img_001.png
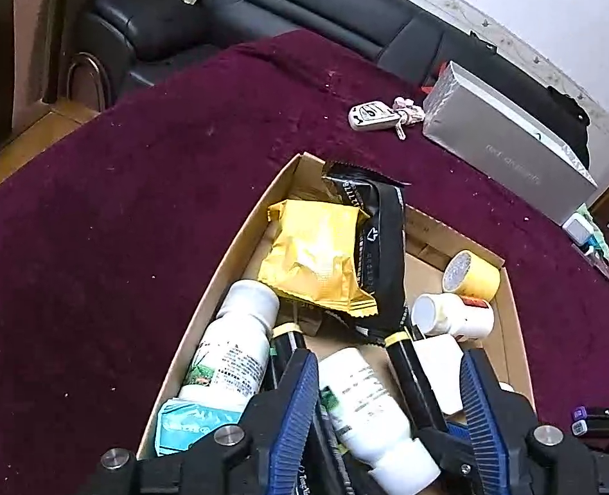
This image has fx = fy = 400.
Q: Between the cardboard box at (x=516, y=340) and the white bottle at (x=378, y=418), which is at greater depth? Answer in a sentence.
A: The farther one is the cardboard box.
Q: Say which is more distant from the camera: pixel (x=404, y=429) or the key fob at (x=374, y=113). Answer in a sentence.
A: It's the key fob at (x=374, y=113).
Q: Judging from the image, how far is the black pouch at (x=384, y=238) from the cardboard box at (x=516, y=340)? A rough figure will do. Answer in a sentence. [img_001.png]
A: It comes to 126 millimetres.
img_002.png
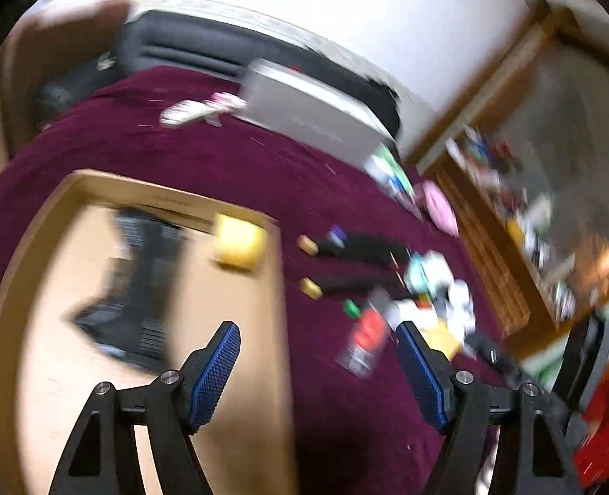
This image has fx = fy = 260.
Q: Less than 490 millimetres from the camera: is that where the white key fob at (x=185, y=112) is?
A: Yes
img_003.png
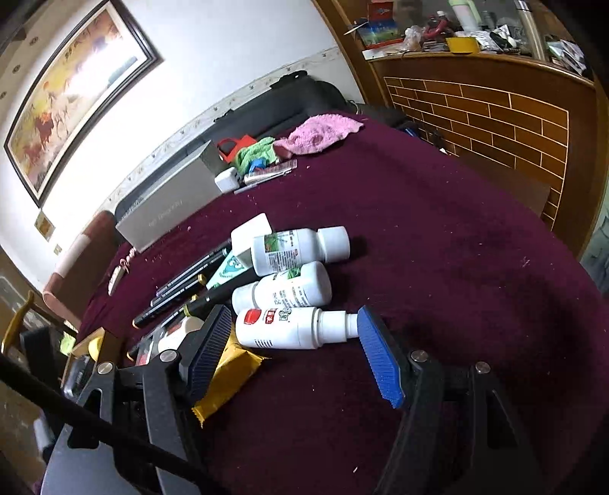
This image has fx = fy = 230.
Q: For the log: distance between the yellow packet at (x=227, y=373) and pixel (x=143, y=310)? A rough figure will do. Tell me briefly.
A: About 256 millimetres.
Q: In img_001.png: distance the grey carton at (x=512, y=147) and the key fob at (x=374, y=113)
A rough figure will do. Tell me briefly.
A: Best guess: 212 millimetres.
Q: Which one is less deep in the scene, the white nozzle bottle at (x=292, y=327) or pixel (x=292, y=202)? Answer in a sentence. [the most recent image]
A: It's the white nozzle bottle at (x=292, y=327).
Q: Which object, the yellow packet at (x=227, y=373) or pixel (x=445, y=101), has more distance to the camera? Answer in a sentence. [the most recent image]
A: Pixel (x=445, y=101) is further away.
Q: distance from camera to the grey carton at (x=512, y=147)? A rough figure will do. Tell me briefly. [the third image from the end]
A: Roughly 493 millimetres.
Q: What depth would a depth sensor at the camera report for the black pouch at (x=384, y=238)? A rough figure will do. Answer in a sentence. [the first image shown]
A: The black pouch at (x=384, y=238) sits about 241 millimetres away.
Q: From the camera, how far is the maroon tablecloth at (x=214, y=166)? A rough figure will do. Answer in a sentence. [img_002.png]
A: The camera is 306 millimetres from the maroon tablecloth at (x=214, y=166).
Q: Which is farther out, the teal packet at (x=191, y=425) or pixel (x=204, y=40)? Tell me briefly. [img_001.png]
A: Pixel (x=204, y=40), I'd say.
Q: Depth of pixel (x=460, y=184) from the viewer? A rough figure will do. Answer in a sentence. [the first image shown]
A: It's about 473 millimetres away.
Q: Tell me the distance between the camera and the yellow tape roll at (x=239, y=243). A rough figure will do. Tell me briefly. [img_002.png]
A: Somewhere near 204 millimetres.
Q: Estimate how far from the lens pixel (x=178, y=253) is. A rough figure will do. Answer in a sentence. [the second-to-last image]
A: Pixel (x=178, y=253) sits about 198 millimetres away.
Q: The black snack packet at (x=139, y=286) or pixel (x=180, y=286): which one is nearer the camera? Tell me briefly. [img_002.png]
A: Looks like the black snack packet at (x=139, y=286).
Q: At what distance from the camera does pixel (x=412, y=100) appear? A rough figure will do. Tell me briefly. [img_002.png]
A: Roughly 1492 millimetres.
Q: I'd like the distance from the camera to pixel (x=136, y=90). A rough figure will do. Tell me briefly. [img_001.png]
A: Maybe 1043 millimetres.
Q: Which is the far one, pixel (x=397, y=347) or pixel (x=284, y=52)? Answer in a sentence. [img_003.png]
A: Pixel (x=284, y=52) is farther.
